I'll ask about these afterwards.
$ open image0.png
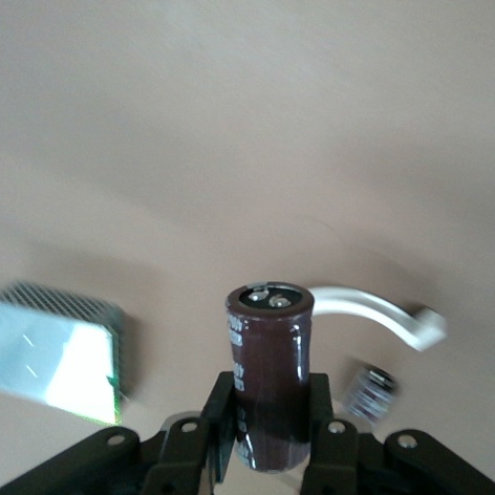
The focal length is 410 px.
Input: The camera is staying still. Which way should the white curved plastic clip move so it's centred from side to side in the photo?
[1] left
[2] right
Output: 1
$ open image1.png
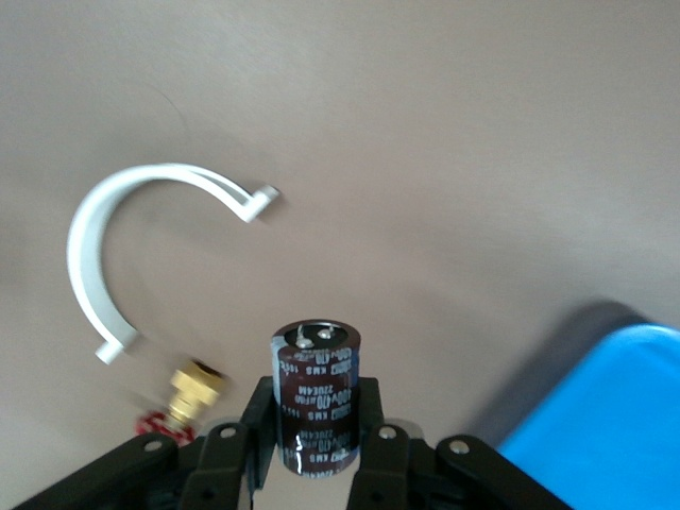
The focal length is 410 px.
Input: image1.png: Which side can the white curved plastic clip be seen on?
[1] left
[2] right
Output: 1
